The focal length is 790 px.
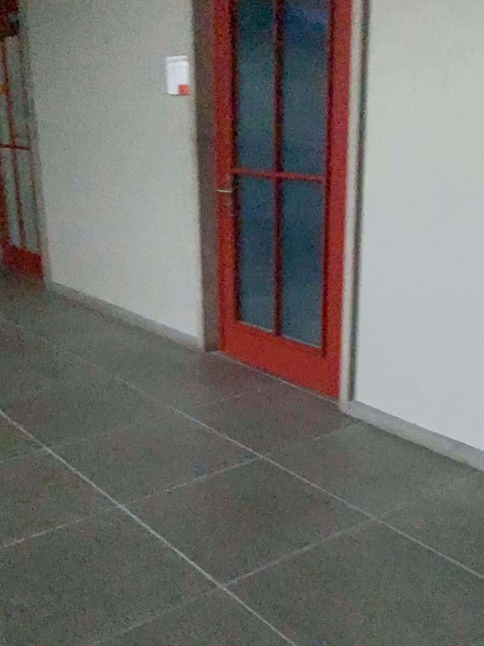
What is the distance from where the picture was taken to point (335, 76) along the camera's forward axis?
364 centimetres

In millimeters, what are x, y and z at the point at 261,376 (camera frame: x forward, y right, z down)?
(4388, 107, 300)

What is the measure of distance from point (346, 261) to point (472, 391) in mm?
888

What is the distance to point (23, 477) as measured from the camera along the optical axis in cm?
321

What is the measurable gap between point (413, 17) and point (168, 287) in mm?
2361

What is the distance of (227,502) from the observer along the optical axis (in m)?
2.97

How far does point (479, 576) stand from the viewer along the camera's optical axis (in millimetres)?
2459

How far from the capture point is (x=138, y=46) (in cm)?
487

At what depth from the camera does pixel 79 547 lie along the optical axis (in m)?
2.69

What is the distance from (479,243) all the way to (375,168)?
0.63 m

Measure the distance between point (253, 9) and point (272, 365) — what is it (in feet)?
6.13

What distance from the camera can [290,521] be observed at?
2.83 meters

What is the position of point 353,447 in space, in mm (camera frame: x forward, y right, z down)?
(3445, 494, 549)

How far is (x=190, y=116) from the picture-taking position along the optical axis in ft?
15.1

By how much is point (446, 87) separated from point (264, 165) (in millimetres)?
1313

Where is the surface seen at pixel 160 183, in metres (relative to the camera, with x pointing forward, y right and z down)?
(4.89, -0.50, -0.85)

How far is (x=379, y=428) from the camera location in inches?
143

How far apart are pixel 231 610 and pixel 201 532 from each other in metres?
0.47
